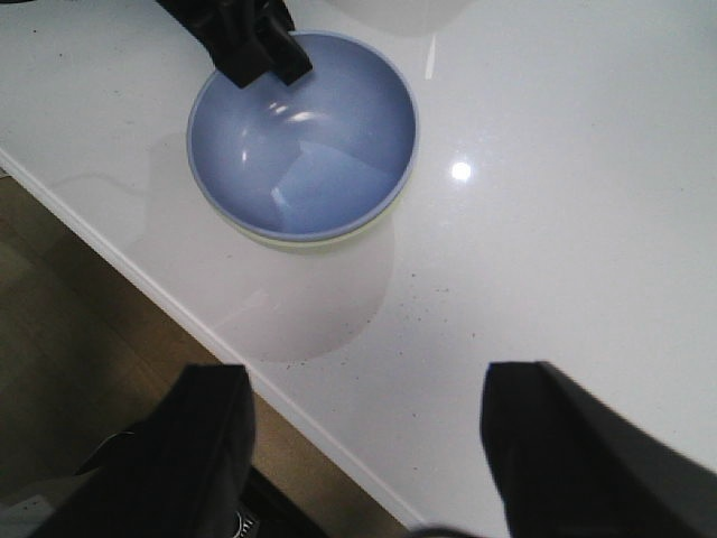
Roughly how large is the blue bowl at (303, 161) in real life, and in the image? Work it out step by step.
Physical size ≈ 13.3 cm
Edges: (203, 190), (409, 92)
Size in pixels = √((409 − 203)² + (190 − 92)²) = 228 px
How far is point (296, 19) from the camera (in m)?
0.448
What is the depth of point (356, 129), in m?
0.371
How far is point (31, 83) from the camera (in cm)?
42.7
